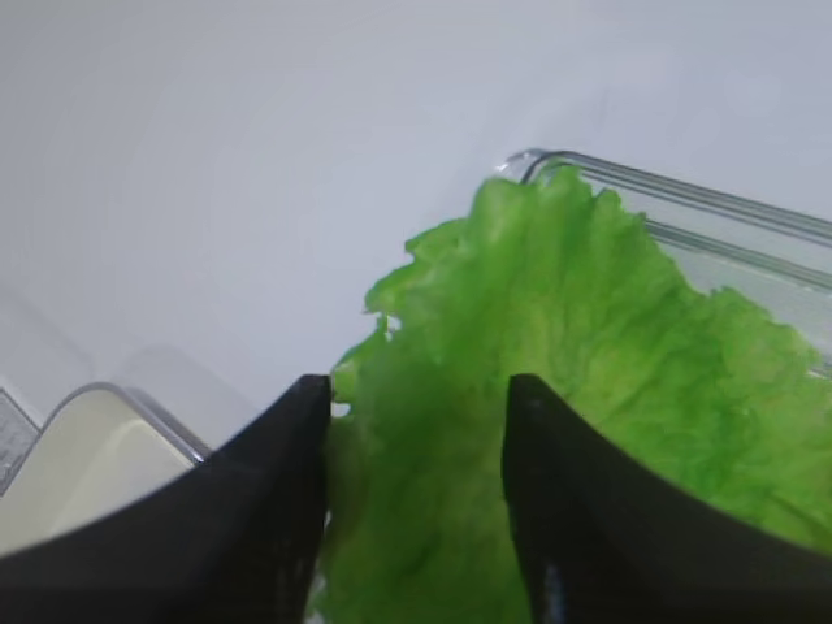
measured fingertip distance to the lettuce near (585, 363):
0.051 m
